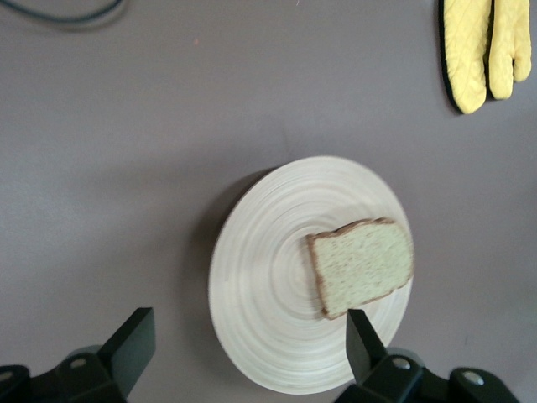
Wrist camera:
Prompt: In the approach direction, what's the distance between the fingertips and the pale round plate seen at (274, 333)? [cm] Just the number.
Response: 23.6

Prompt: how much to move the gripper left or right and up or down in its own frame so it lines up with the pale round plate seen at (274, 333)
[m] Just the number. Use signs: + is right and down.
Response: 0.014, 0.121

